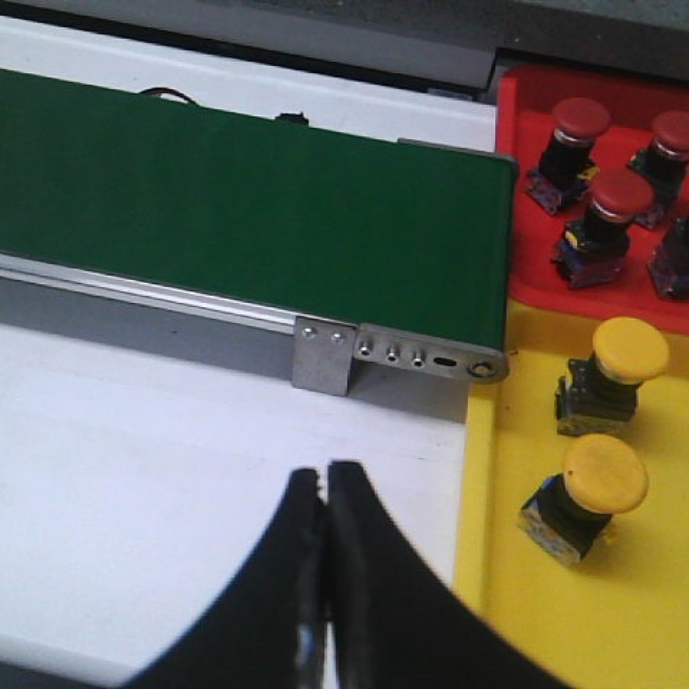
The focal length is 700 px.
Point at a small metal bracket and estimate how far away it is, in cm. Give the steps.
Pixel: (322, 343)
Endpoints: (294, 351), (352, 361)
Apparent size = sqrt((352 - 294)^2 + (361 - 351)^2) = 59 px
Real size: about 3.3 cm
Depth = focal length * real size / apparent size = 700 * 3.3 / 59 = 39.2 cm
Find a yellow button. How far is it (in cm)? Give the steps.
Pixel: (606, 481)
Endpoints: (563, 473), (646, 473)
Apparent size = 646 - 563 = 83 px
Real size: about 3.7 cm
Depth = focal length * real size / apparent size = 700 * 3.7 / 83 = 31.2 cm
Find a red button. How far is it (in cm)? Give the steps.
Pixel: (580, 118)
Endpoints: (554, 118), (610, 118)
Apparent size = 610 - 554 = 56 px
Real size: about 3.6 cm
Depth = focal length * real size / apparent size = 700 * 3.6 / 56 = 45.0 cm
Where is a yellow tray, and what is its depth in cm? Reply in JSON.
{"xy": [673, 603], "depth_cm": 36.3}
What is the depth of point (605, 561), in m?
0.375
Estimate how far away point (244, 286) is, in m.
0.380
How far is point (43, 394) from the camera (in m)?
0.414
